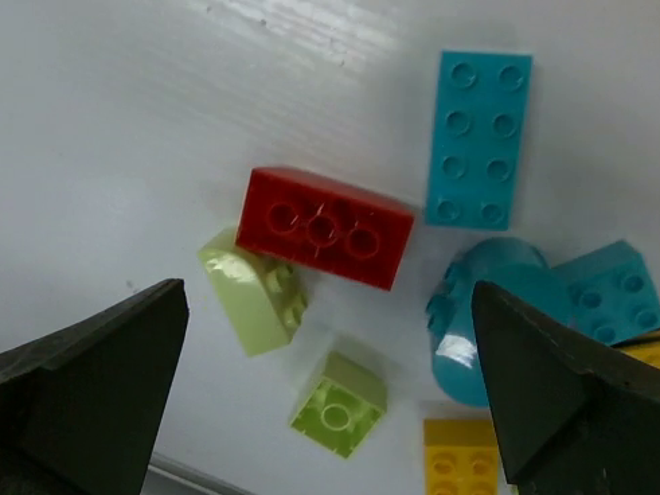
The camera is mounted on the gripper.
Would you say the yellow brick near (460, 447) is less than 0.06 m from the gripper's fingertips? -> No.
